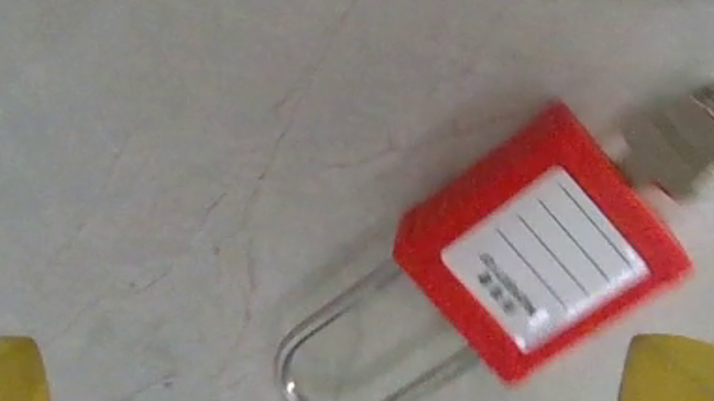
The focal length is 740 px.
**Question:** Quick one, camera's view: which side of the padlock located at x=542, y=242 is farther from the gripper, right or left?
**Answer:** Right.

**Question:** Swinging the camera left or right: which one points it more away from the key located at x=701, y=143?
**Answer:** Left.

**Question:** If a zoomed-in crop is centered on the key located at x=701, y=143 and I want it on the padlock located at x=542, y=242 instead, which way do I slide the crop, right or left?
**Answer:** Left.

